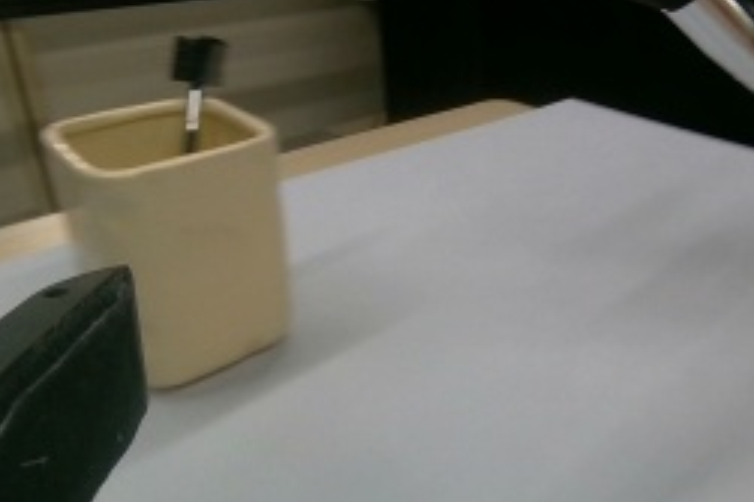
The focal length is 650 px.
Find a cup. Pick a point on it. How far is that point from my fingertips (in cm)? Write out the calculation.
Where the fingertips would meet: at (441, 290), depth ≈ 11.4 cm
Cup: at (175, 211), depth ≈ 25.4 cm
Ahead = object depth - fingertip depth = 25.4 - 11.4 = 14.0 cm
Right of the fingertips ≈ -9.1 cm
Down from the fingertips ≈ -2.1 cm
Distance = √(ahead² + right² + down²) = √(14.0² + (-9.1)² + (-2.1)²) = 16.8 cm
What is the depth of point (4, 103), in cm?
132.6
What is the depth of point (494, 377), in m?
0.305
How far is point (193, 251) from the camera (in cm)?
26.5
